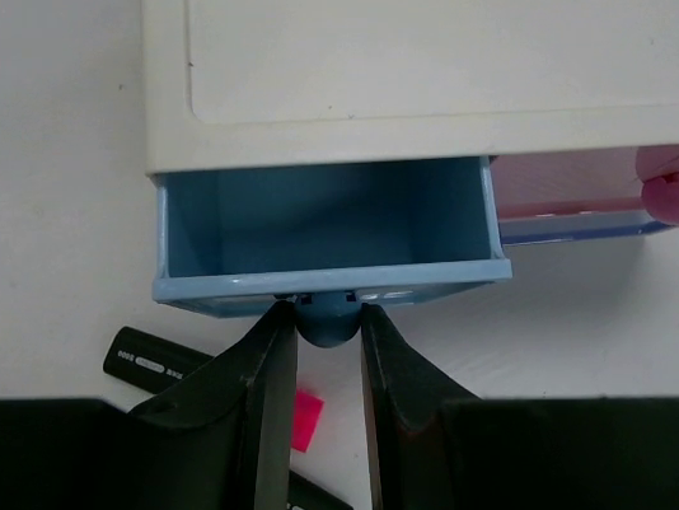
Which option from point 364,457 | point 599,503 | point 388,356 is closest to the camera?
point 599,503

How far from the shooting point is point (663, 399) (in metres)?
0.03

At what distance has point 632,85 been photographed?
0.12 meters

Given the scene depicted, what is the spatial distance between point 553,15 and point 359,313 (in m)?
0.09

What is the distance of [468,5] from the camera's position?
11.6 centimetres

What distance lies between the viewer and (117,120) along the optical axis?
26.9 cm

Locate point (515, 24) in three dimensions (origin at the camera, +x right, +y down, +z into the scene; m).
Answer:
(0.042, -0.054, 0.116)

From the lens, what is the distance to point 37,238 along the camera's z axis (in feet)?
0.84

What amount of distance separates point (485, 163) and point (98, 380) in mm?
218

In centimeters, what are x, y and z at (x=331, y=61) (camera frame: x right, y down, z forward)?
(-0.2, -4.3, 11.1)

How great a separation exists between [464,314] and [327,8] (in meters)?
0.19

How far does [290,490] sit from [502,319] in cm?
13.8

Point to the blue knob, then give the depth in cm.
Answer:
(324, 323), 13.6 cm

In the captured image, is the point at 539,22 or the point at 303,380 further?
the point at 303,380

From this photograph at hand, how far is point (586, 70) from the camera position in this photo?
4.55 inches

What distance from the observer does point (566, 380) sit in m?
0.26

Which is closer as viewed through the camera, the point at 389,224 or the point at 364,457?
the point at 389,224

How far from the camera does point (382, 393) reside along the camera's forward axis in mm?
83
